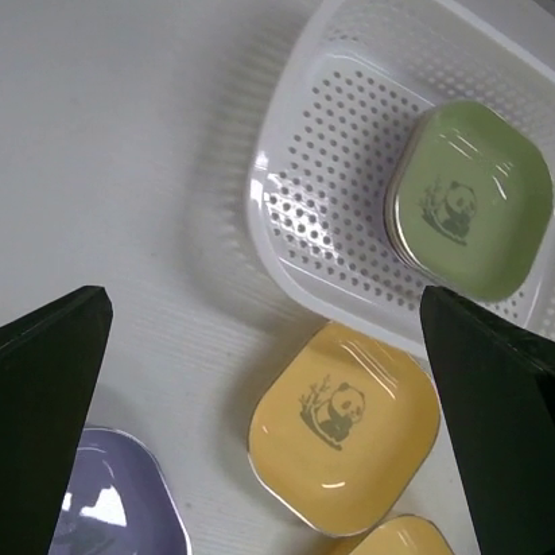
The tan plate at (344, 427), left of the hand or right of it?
Right

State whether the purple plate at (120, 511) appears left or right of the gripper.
Left

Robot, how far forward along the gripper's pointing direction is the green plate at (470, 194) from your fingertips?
22.8 cm

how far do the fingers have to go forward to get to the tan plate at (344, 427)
6.6 cm

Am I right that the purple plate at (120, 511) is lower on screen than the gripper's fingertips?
Yes

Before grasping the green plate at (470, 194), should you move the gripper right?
Yes

